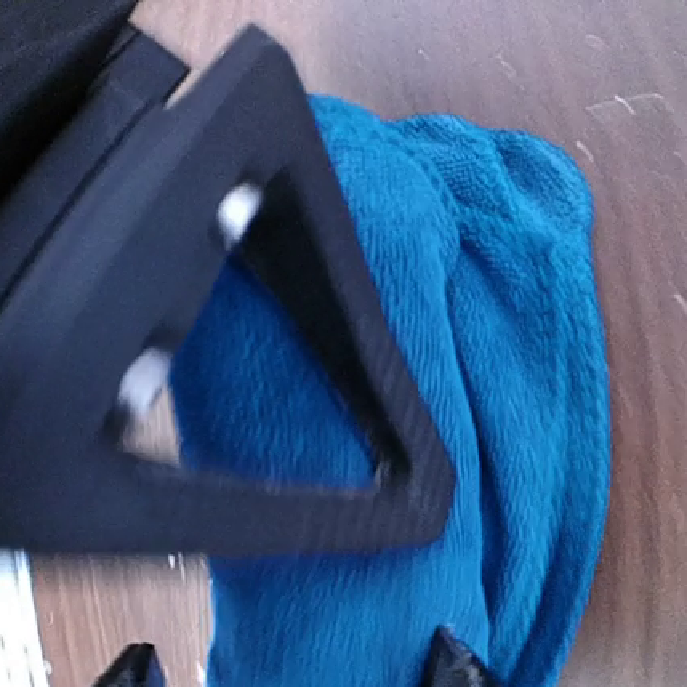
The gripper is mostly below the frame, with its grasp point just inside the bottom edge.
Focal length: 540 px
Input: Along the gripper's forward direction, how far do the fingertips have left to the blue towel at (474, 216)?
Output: approximately 4.4 centimeters
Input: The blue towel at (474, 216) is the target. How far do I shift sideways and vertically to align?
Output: right: 3.6 centimeters / up: 7.6 centimeters
